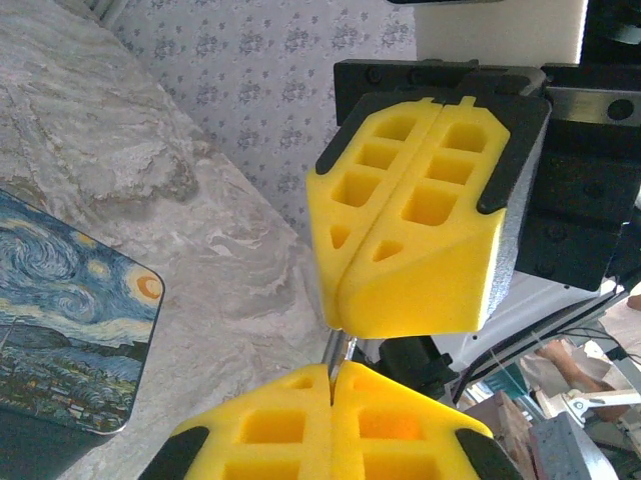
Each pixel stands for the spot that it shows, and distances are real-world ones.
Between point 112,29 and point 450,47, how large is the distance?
2.770ft

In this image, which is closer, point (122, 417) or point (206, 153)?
point (122, 417)

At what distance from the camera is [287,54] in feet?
2.333

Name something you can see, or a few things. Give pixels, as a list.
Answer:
- padlock (340, 348)

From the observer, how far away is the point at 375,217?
8.9 centimetres

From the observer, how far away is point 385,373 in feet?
1.616

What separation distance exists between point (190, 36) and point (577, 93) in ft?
2.558

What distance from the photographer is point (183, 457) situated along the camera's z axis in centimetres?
5.7

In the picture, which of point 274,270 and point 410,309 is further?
point 274,270

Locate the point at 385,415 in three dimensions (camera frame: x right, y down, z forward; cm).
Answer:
(1.1, 3.2, 7.1)

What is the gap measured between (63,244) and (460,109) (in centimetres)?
26.1

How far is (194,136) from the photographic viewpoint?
0.679m

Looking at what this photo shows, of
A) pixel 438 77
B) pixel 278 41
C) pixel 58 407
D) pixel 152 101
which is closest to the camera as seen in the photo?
pixel 438 77

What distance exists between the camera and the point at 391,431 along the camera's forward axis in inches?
2.85

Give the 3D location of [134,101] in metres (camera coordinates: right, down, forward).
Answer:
(-0.293, -0.214, 0.600)

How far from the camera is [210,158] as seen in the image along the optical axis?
67.2cm

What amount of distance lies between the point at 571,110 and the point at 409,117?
0.169 ft

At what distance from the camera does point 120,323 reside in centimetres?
25.2
